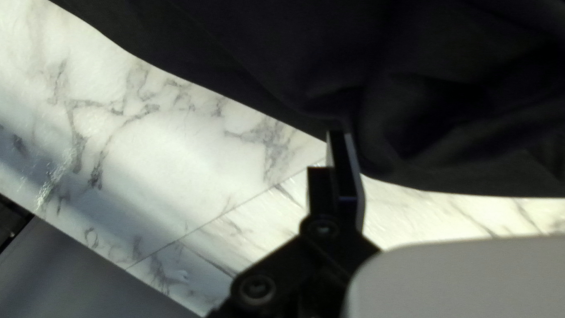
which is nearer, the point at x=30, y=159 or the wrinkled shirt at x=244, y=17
the wrinkled shirt at x=244, y=17
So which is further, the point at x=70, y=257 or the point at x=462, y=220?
the point at x=70, y=257
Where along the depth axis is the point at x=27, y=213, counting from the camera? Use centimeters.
about 51.9cm
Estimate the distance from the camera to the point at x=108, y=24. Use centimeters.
about 22.5cm
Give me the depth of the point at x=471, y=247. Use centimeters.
about 7.5cm
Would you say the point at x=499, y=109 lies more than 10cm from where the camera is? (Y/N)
Y
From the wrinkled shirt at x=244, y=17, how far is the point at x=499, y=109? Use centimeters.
about 12.0cm
